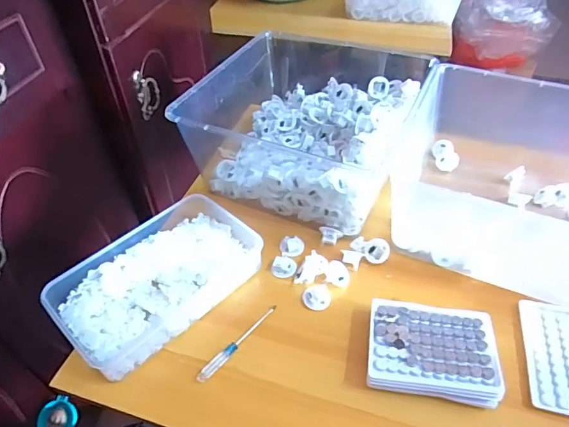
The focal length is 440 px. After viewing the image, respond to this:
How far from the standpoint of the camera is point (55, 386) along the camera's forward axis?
47.3 centimetres

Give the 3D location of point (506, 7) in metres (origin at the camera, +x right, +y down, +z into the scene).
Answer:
(0.571, -0.528, 1.115)

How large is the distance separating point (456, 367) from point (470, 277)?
148mm

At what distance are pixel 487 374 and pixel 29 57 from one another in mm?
648

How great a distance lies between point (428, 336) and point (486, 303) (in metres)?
0.11

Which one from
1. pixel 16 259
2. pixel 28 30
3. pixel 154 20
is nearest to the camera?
pixel 28 30

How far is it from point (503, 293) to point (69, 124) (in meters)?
0.64

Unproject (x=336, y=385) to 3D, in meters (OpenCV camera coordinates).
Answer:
(0.056, 0.184, 0.467)

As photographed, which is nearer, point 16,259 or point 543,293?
point 543,293

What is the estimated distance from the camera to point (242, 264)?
1.864 feet

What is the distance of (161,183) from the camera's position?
0.89 m

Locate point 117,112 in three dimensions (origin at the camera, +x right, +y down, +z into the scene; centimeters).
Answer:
(-27.3, -16.6, 71.9)

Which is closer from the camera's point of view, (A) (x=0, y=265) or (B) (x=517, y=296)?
(B) (x=517, y=296)

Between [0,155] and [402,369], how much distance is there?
1.789 ft

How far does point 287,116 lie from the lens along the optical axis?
69.8 cm

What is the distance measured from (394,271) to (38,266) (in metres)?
0.52

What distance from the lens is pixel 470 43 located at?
118.4 centimetres

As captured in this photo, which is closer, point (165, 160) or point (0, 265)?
point (0, 265)

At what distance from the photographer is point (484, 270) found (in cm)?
54.5

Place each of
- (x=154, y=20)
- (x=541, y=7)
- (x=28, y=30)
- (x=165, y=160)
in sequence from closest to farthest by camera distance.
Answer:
(x=28, y=30) → (x=154, y=20) → (x=165, y=160) → (x=541, y=7)

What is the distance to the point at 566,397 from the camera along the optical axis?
44.2 centimetres

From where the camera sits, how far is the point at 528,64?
1222 mm

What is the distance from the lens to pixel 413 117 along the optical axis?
2.107 ft
